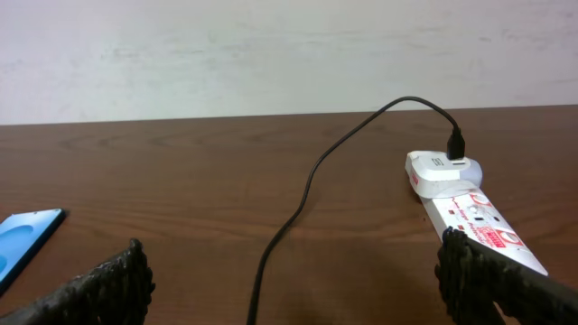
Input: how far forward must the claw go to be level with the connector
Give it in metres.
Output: 0.227
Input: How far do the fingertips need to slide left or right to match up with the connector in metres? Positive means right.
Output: 0.184
